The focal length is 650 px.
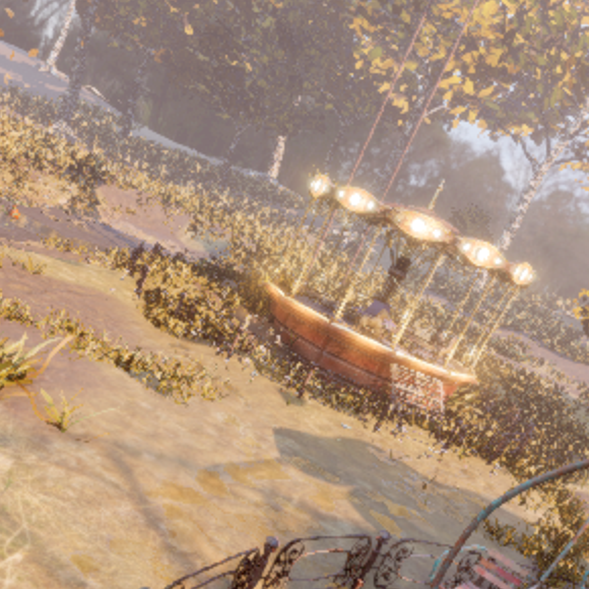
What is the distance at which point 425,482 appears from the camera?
13.7m

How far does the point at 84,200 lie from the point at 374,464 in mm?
25359

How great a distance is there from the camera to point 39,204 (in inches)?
1196

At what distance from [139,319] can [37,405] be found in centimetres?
713

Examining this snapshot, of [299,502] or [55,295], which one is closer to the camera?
[299,502]

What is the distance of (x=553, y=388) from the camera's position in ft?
97.1

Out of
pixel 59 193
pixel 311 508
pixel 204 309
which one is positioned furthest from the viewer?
pixel 59 193

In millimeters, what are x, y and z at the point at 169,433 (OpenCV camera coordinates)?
(-2052, 2284, 10184)

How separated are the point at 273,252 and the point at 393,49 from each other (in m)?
42.2

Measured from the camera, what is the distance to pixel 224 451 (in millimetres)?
10366

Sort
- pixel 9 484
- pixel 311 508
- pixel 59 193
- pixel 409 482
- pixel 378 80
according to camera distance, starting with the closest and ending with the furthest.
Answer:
pixel 9 484 < pixel 311 508 < pixel 409 482 < pixel 59 193 < pixel 378 80

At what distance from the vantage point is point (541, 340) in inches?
1789

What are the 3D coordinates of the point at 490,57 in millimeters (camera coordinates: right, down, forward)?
(14033, -16775, 54063)

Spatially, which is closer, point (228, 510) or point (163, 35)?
point (228, 510)

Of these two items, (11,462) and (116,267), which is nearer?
(11,462)

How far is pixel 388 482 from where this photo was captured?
12657mm

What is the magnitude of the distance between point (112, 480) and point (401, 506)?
5.92 meters

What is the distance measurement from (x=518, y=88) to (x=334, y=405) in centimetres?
5373

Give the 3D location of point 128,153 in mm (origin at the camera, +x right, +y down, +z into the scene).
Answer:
(-16100, -12941, 63883)

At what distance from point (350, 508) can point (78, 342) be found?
5833 mm

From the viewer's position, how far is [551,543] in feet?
43.8

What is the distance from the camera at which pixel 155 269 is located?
21.5 m

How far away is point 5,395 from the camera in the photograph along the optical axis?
8.18 meters
